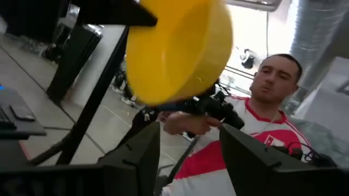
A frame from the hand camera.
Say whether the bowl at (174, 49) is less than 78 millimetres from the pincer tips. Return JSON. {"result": false}
